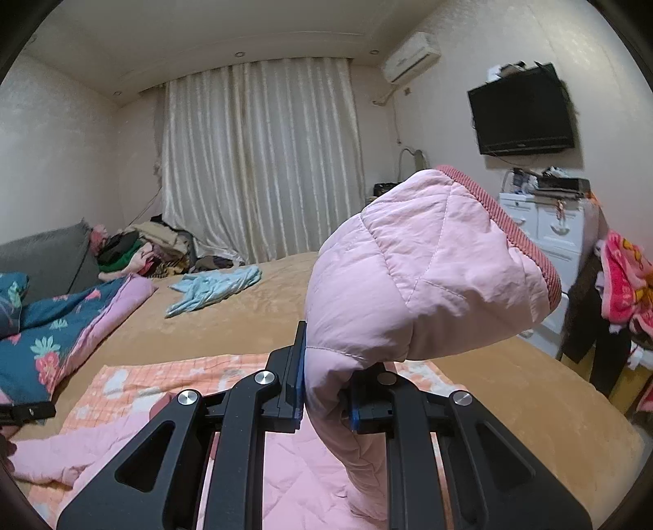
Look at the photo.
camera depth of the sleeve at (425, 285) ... 0.08 meters
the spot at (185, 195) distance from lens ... 2.30 meters
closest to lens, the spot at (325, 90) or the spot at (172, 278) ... the spot at (172, 278)
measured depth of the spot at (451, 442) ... 0.05 meters
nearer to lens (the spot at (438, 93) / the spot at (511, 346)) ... the spot at (511, 346)
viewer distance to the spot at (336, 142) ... 2.51 meters
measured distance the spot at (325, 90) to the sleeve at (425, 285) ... 3.00 meters
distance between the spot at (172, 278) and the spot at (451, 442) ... 1.82 meters
